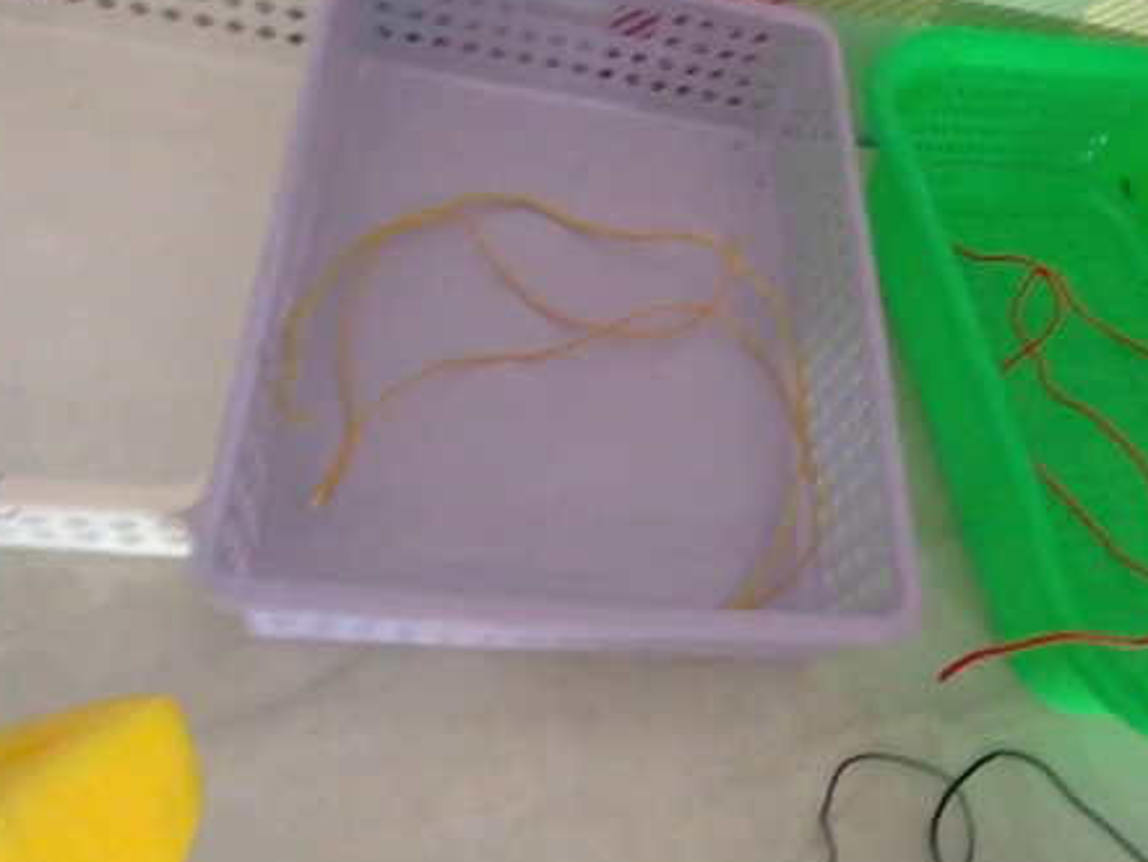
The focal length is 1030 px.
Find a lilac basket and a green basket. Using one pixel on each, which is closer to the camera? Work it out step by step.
Lilac basket: pixel (584, 501), depth ≈ 45.1 cm
Green basket: pixel (1105, 162), depth ≈ 64.6 cm
Comparison: 45.1 < 64.6
Answer: lilac basket
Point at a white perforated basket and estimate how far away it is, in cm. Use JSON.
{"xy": [92, 35], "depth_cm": 50.2}
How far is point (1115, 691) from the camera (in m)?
0.373
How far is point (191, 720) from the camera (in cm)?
36.9
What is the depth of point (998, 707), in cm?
46.2
